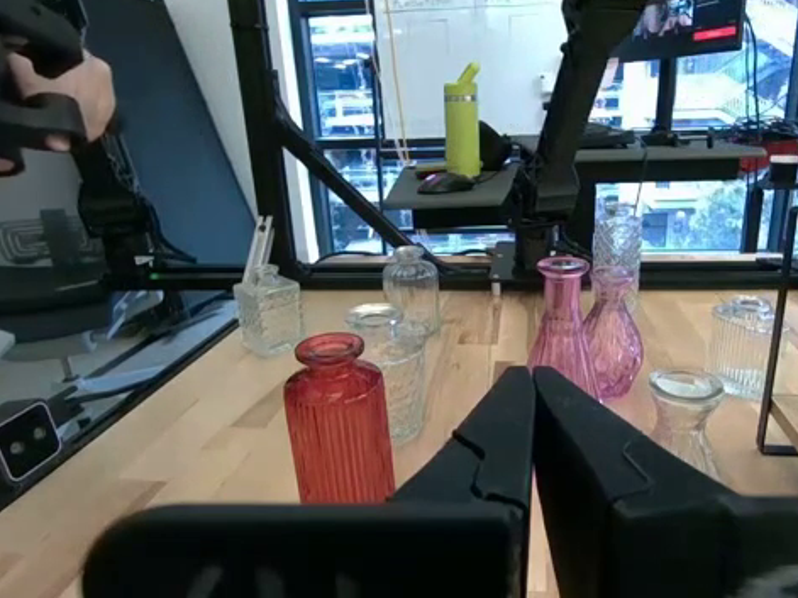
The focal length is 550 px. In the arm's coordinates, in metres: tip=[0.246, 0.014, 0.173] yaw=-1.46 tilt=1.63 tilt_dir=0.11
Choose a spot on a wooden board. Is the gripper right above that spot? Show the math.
Wooden board: at (197, 448)
Spot straight below the gripper: below the image
Gap right in the image ≈ -0.238 m
Gap up in the image ≈ 0.274 m
Image right, in the arm's axes = (cos(yaw), sin(yaw)) = (cos(-1.46), sin(-1.46)) = (0.111, -0.994)
Image up, in the arm's axes = (-sin(yaw), cos(yaw)) = (0.994, 0.111)
Move = gap right · image right + gap up · image up = -0.238 · (0.111, -0.994) + 0.274 · (0.994, 0.111) = (0.246, 0.267) m
Goal = tip + move = (0.246, 0.014) + (0.246, 0.267) = (0.492, 0.281) m
Length of the move = √(0.246² + 0.267²) = 0.363 m
Lined up (within 0.02 m)? 0.363 ≥ 0.02, so no
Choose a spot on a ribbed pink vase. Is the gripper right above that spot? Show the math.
Ribbed pink vase: at (615, 346)
Spot straight below the gripper: below the image
Gap right in the image ≈ 0.100 m
Gap up in the image ≈ 0.336 m
Image right, in the arm's axes = (cos(yaw), sin(yaw)) = (cos(-1.46), sin(-1.46)) = (0.111, -0.994)
Image up, in the arm's axes = (-sin(yaw), cos(yaw)) = (0.994, 0.111)
Move = gap right · image right + gap up · image up = 0.100 · (0.111, -0.994) + 0.336 · (0.994, 0.111) = (0.345, -0.062) m
Goal = tip + move = (0.246, 0.014) + (0.345, -0.062) = (0.591, -0.048) m
Length of the move = √(0.345² + (-0.062)²) = 0.351 m
Lined up (within 0.02 m)? 0.351 ≥ 0.02, so no
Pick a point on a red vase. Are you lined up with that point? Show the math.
Red vase: at (332, 393)
Spot straight below the gripper: below the image
Gap right in the image ≈ -0.087 m
Gap up in the image ≈ 0.148 m
Image right, in the arm's axes = (cos(yaw), sin(yaw)) = (cos(-1.46), sin(-1.46)) = (0.111, -0.994)
Image up, in the arm's axes = (-sin(yaw), cos(yaw)) = (0.994, 0.111)
Move = gap right · image right + gap up · image up = -0.087 · (0.111, -0.994) + 0.148 · (0.994, 0.111) = (0.137, 0.103) m
Goal = tip + move = (0.246, 0.014) + (0.137, 0.103) = (0.383, 0.117) m
Length of the move = √(0.137² + 0.103²) = 0.171 m
Lined up (within 0.02 m)? 0.171 ≥ 0.02, so no
